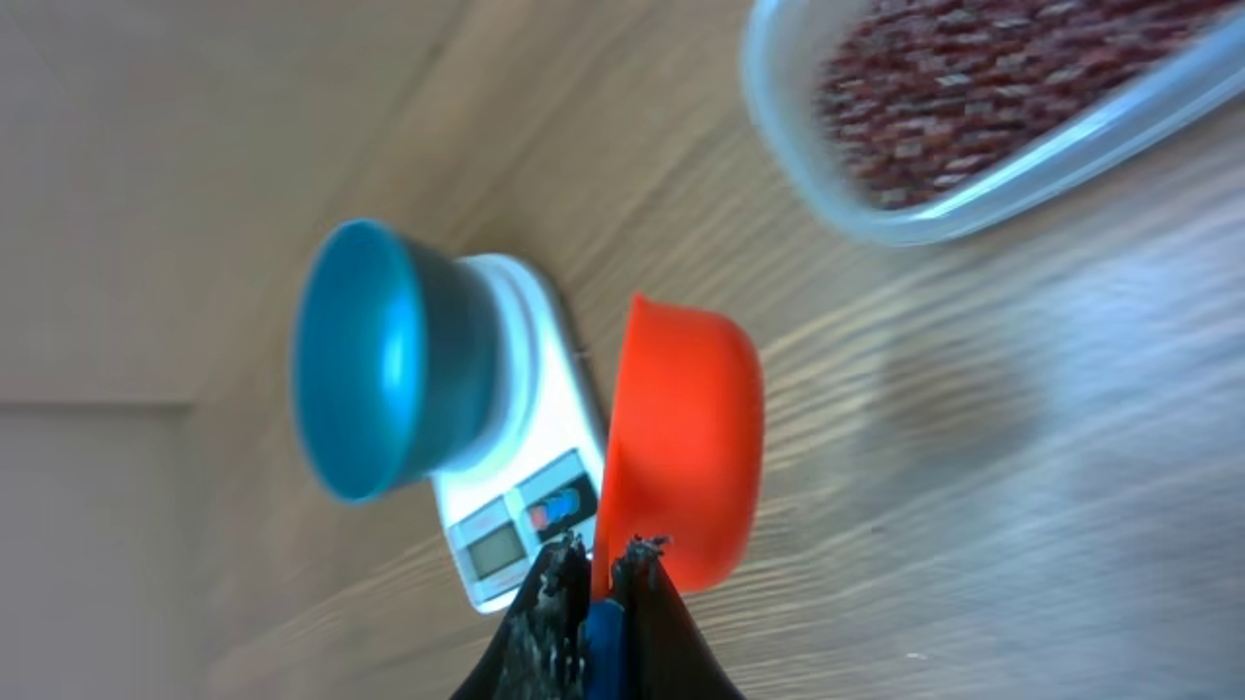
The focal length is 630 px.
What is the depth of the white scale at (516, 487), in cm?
40.1
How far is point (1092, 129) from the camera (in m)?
0.162
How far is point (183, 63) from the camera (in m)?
0.473
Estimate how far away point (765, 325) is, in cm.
30.2
